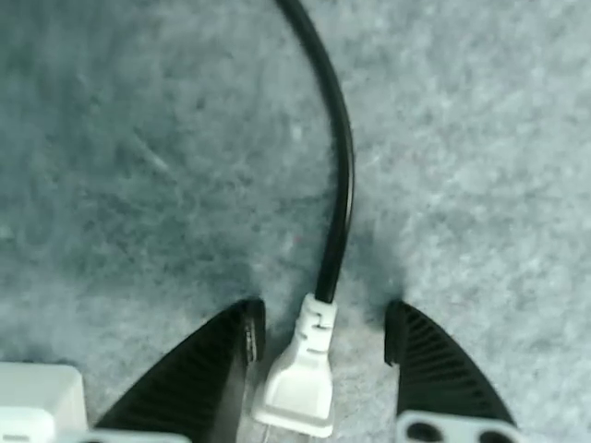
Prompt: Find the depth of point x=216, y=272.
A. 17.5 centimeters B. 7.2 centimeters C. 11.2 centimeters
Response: C

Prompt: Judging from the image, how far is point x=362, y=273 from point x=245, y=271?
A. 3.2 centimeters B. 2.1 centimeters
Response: A

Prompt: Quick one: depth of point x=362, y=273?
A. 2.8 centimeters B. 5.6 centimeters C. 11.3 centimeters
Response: C

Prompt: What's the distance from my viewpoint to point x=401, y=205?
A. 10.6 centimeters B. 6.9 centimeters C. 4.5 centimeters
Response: A

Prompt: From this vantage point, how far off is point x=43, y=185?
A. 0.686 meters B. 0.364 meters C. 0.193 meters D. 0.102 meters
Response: D

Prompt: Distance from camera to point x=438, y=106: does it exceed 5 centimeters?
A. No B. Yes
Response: B

